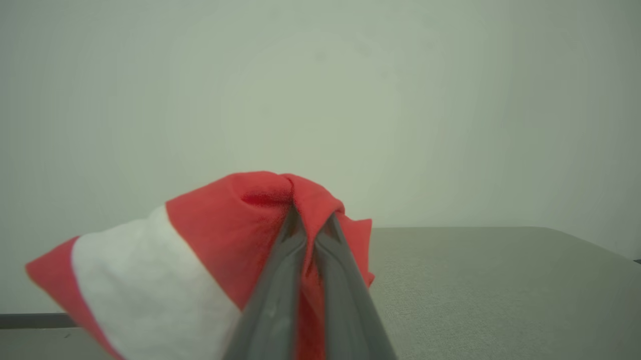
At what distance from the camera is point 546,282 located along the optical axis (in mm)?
420

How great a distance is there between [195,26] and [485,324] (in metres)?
0.735

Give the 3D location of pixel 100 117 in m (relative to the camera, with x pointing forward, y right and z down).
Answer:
(0.501, -0.476, -0.176)

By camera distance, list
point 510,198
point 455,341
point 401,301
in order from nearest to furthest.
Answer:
point 455,341 < point 401,301 < point 510,198

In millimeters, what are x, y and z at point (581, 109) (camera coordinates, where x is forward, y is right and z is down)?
(687, 779, -270)

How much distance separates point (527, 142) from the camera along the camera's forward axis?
0.695 metres

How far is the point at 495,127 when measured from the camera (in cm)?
66.2

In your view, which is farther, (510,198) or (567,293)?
(510,198)

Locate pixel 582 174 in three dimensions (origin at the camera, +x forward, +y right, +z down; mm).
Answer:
(777, 876, -83)

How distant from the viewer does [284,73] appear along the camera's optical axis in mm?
538

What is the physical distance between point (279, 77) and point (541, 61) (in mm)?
694

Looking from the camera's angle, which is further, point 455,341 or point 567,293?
point 567,293

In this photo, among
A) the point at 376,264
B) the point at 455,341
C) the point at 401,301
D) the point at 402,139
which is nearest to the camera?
the point at 455,341

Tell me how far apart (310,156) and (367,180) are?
0.554 ft

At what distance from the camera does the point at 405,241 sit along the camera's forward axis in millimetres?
587

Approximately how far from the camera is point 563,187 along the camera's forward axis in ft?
2.568

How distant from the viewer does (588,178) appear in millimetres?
782

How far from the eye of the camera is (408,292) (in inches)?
15.35

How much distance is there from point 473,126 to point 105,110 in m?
0.884

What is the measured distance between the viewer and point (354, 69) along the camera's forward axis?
21.93 inches

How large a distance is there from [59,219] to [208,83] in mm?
491

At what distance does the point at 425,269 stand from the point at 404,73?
450 millimetres

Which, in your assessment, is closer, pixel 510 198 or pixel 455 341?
pixel 455 341
